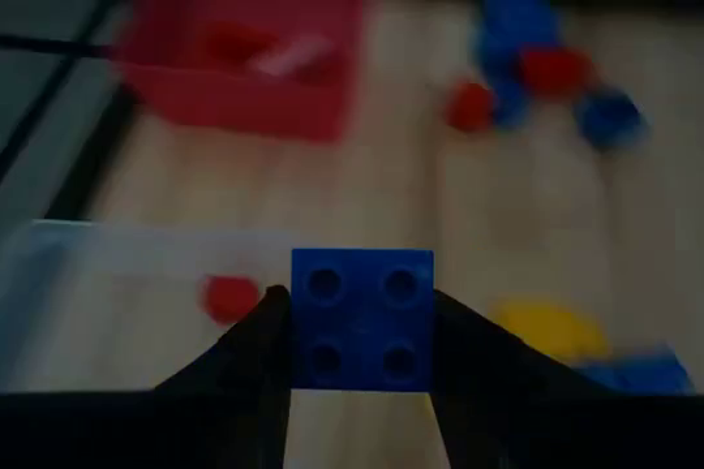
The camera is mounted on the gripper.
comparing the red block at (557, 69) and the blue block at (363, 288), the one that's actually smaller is the blue block.
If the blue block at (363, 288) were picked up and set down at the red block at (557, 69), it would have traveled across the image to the right.
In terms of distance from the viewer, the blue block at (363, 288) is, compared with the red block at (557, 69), closer.
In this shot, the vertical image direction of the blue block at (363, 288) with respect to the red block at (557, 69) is down.
